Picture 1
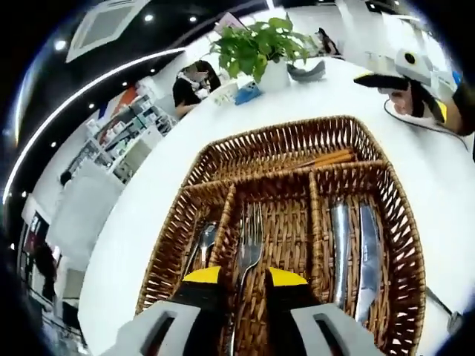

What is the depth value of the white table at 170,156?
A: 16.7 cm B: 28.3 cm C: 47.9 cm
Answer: C
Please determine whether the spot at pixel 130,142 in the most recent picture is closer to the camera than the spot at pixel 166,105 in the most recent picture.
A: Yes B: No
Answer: B
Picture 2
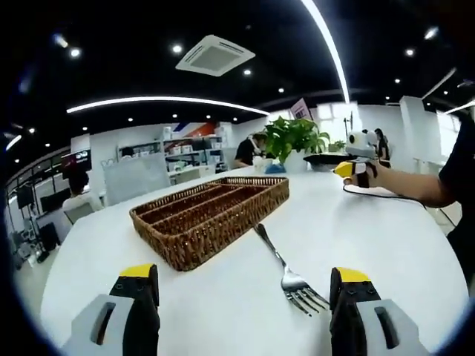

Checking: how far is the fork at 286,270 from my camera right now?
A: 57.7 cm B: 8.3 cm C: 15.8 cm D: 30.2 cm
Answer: C
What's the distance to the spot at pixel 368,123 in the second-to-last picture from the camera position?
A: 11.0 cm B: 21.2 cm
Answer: B
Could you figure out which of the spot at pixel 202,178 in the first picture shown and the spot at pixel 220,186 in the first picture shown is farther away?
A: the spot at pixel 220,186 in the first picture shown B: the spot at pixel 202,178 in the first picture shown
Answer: B
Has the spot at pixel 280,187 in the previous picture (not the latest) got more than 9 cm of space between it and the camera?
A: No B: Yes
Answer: B
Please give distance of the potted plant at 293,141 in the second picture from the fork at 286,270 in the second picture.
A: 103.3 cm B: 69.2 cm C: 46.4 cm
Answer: B
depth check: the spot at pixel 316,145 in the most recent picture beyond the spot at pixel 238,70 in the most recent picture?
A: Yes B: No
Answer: B
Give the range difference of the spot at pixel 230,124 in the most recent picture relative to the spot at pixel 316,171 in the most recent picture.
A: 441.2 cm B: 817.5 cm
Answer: A
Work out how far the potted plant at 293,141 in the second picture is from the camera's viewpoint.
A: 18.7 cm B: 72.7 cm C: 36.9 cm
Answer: B
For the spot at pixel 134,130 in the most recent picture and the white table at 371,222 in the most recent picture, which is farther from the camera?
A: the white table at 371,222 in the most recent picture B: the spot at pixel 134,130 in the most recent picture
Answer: B
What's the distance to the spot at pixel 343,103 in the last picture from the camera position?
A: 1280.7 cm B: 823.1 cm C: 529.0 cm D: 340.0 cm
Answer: D
